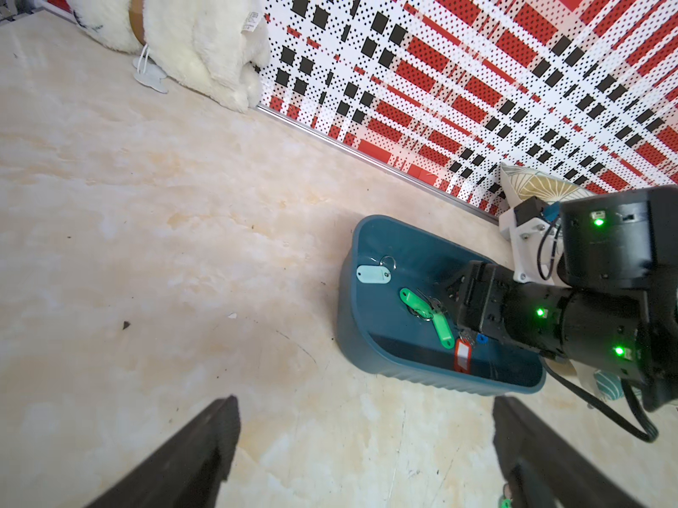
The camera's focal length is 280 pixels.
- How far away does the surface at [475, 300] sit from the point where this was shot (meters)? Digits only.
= 0.279
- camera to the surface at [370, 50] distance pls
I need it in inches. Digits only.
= 17.4
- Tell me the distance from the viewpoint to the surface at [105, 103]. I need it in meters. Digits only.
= 0.347
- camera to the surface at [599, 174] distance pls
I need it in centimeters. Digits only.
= 55.4
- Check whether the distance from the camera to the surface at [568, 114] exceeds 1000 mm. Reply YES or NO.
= NO
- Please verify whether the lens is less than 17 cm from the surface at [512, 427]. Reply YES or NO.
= YES
